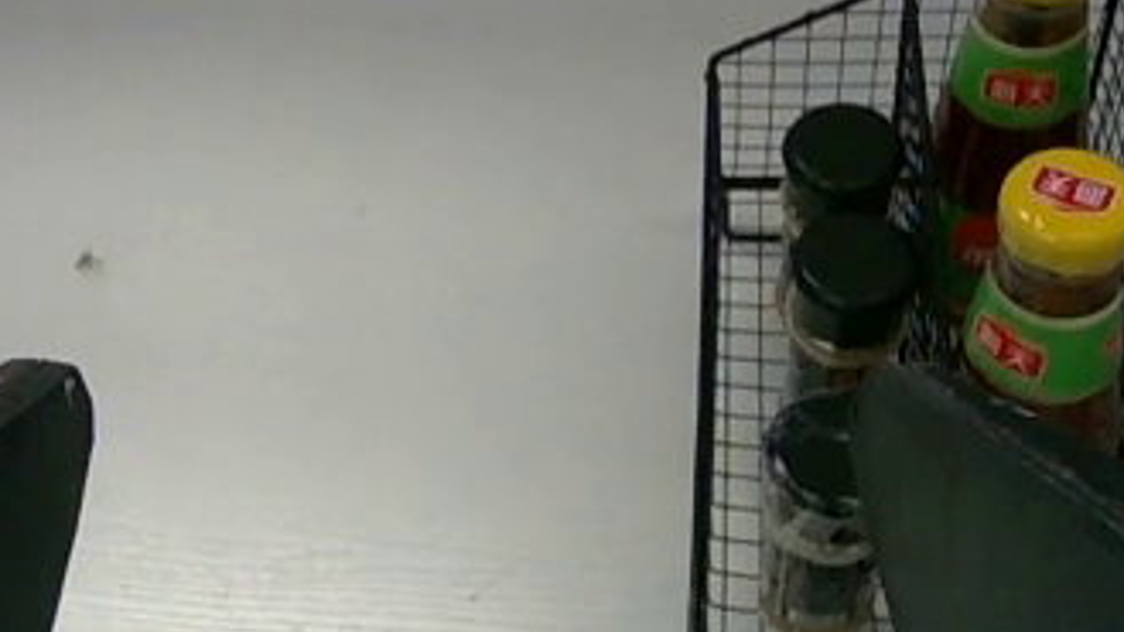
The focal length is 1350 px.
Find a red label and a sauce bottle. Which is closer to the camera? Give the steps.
Red label: pixel (1009, 350), depth ~ 35.6 cm
Sauce bottle: pixel (1016, 87), depth ~ 41.0 cm
Comparison: 35.6 < 41.0
Closer to the camera: red label
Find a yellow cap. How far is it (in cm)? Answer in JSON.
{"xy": [1071, 206], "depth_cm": 32.5}
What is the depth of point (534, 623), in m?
0.51
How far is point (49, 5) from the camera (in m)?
0.81
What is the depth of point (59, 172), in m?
0.71
